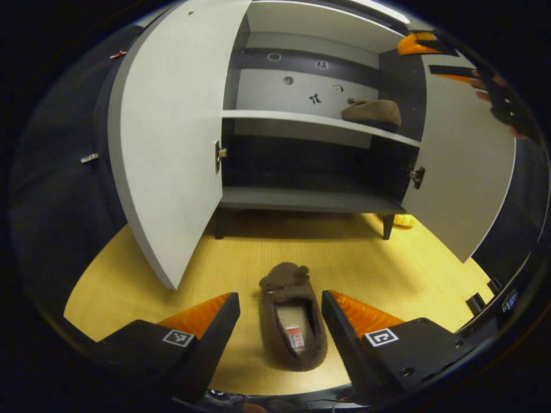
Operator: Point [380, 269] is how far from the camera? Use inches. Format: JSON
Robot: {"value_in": 14.7}
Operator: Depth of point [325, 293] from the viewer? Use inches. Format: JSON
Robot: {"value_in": 5.1}
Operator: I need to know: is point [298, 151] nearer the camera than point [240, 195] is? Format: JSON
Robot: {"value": false}
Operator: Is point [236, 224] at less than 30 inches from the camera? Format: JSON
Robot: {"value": true}
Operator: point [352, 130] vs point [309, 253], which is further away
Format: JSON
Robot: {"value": "point [352, 130]"}
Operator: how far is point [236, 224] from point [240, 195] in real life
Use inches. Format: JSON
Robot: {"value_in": 5.9}
